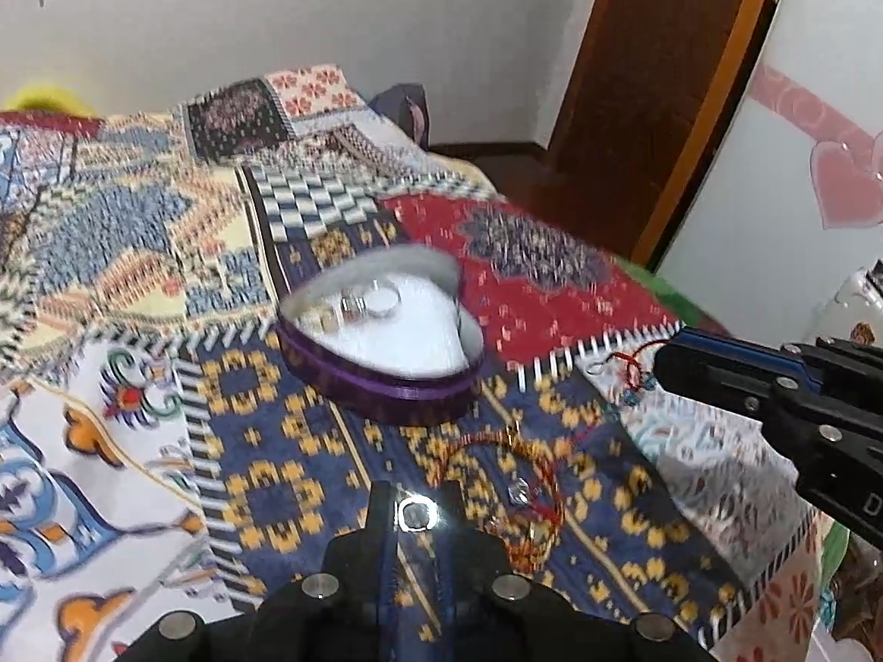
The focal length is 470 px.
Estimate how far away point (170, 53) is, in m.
0.912
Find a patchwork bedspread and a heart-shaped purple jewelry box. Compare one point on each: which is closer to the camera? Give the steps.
Patchwork bedspread: pixel (95, 446), depth ≈ 15.9 cm
Heart-shaped purple jewelry box: pixel (389, 398), depth ≈ 19.6 cm
Comparison: 15.9 < 19.6
Closer: patchwork bedspread
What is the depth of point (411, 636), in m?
0.145
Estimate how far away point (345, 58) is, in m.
1.236
